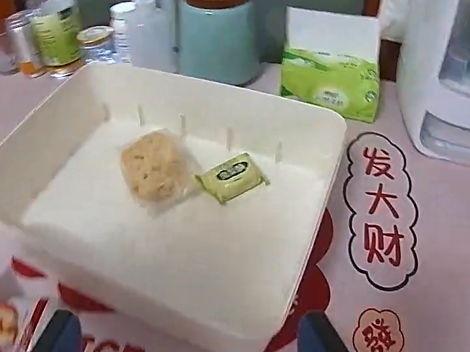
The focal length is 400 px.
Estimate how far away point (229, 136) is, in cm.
44.2
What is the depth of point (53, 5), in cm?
51.6
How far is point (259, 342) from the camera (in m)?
0.239
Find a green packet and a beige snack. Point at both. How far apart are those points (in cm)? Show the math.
Green packet: at (338, 81), depth ≈ 44.9 cm
Beige snack: at (156, 173), depth ≈ 40.9 cm
Gap across the image ≈ 24.8 cm
Depth gap = 44.9 - 40.9 = 4.0 cm
Total distance = sqrt(gap across the image^2 + depth gap^2) = sqrt(24.8^2 + 4.0^2) = 25.1 cm
